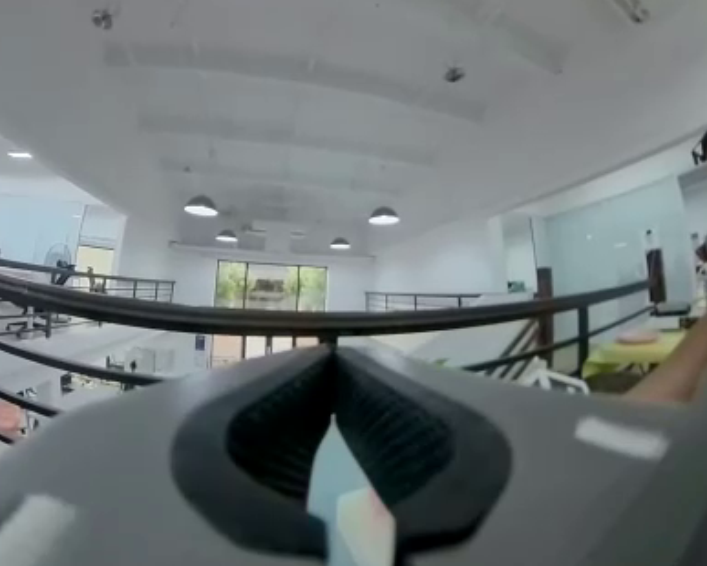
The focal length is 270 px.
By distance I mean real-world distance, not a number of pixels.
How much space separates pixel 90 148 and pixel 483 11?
218.05 inches

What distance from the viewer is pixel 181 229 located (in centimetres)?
680.5

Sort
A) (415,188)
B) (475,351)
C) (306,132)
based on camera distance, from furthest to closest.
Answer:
(415,188) → (306,132) → (475,351)

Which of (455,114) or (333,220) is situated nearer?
(455,114)

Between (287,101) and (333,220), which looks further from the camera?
(333,220)

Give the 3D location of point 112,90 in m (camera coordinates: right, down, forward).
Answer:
(-3.497, -2.555, 2.441)

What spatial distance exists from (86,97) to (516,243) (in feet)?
26.18

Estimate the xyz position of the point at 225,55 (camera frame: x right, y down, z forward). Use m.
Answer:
(-1.580, -2.729, 2.405)

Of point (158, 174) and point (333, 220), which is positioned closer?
point (158, 174)

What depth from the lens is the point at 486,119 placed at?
385.8cm

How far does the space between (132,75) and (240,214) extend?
458.2cm

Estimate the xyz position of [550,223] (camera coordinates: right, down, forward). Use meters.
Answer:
(4.030, -1.002, 4.945)

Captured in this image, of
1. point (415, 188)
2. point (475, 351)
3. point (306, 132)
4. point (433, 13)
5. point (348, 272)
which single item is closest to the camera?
point (433, 13)

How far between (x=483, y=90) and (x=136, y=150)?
6119 mm

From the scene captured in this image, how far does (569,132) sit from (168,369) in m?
10.32

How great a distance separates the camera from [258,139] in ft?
13.62

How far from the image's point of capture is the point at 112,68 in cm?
216.2

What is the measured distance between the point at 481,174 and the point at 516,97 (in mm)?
1410

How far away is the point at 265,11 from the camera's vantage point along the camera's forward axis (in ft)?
6.07

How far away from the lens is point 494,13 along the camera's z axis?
1.83 m

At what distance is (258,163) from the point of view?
16.753ft

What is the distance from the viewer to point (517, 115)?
3326 millimetres

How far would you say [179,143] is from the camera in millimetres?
4090
